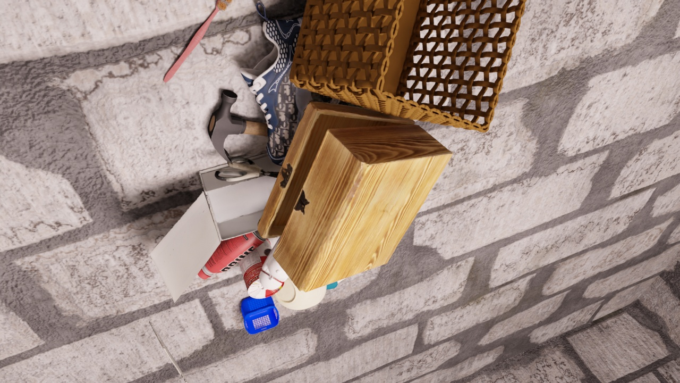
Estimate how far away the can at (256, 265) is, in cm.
113.8
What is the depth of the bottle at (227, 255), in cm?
110.1
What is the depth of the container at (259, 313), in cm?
133.6
